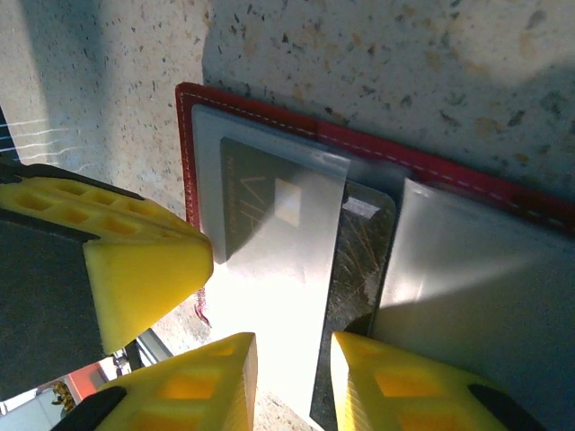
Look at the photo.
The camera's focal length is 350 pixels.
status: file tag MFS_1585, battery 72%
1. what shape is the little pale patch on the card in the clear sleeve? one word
square
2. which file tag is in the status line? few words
file tag MFS_1585
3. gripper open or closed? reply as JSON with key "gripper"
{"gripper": "open"}
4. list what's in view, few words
yellow gripper fingers, red-edged holder, clear sleeves, dark card, speckled surface
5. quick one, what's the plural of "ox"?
The plural of "ox" is "oxen".
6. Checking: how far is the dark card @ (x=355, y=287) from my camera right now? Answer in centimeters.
8 centimeters.
